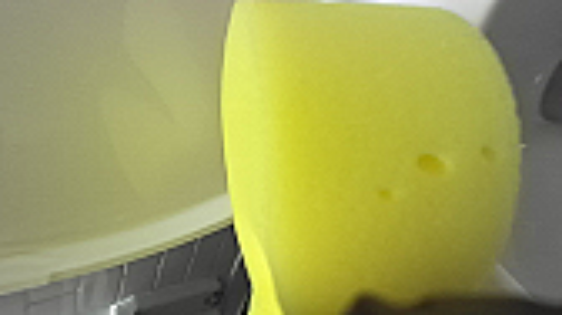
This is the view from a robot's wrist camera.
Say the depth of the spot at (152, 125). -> 6.9 inches.
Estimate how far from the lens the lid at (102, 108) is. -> 6.4 inches.
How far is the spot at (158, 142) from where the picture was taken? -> 7.1 inches.
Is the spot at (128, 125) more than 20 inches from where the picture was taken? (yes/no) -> No.
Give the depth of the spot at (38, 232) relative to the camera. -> 6.5 inches.
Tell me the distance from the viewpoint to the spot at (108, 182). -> 6.9 inches.
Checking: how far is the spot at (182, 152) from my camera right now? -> 7.4 inches.
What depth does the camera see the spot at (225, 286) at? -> 33.7 inches.
